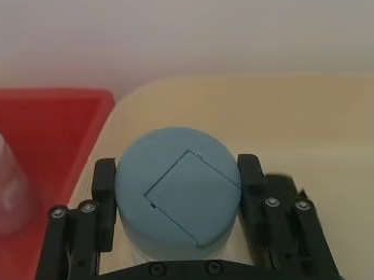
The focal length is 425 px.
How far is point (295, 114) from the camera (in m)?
0.34
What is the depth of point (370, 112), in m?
0.33
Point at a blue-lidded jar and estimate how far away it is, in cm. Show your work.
Location: (178, 191)
Endpoints: (116, 193), (240, 193)
Span in pixels = 240 − 116 = 124 px
Physical span ≈ 4.5 cm
Depth = focal length × physical span ÷ span in pixels = 425 × 4.5 ÷ 124 = 15.4 cm
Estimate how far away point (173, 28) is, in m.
0.39
